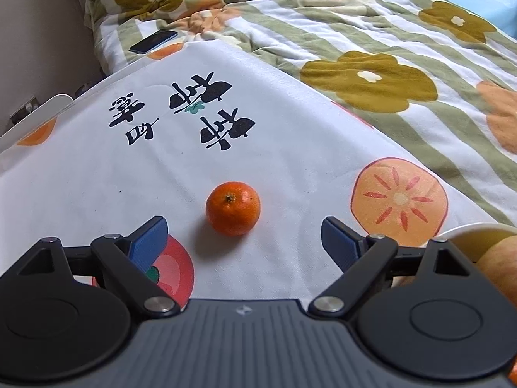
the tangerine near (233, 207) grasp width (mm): 38
